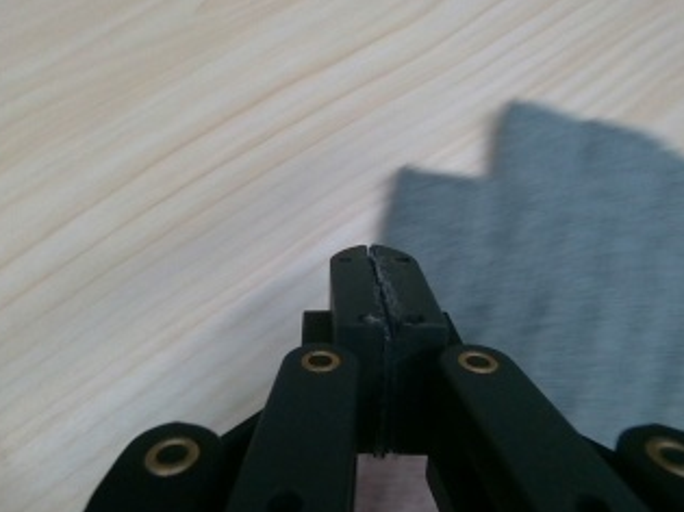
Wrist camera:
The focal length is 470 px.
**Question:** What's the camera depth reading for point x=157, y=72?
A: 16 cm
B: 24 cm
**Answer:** A

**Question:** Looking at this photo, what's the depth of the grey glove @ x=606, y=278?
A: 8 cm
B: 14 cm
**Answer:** B

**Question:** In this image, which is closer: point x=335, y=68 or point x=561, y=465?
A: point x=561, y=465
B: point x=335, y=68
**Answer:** A

